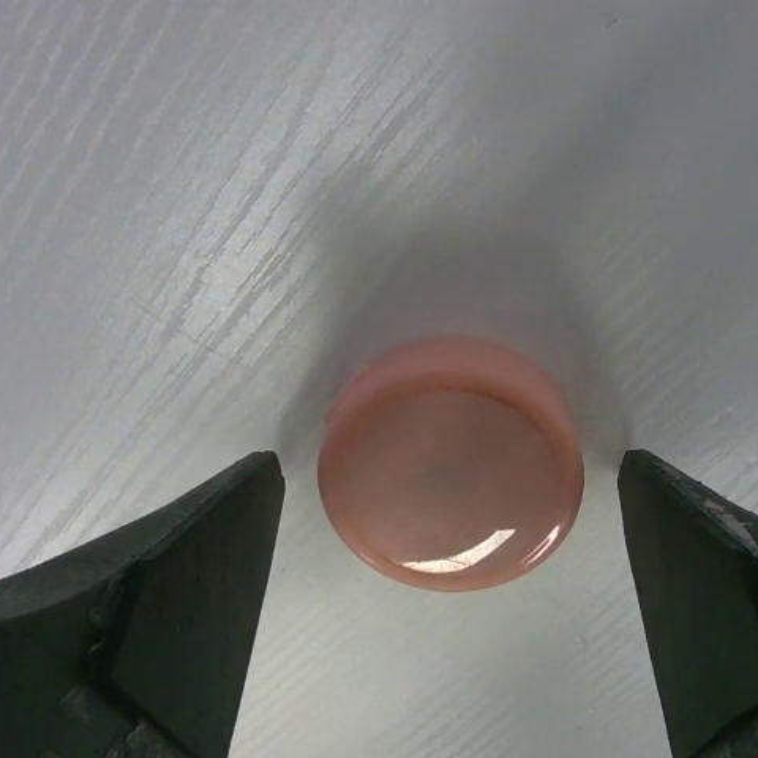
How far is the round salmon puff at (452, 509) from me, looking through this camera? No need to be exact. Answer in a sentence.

The distance from the camera to the round salmon puff at (452, 509) is 0.14 m.

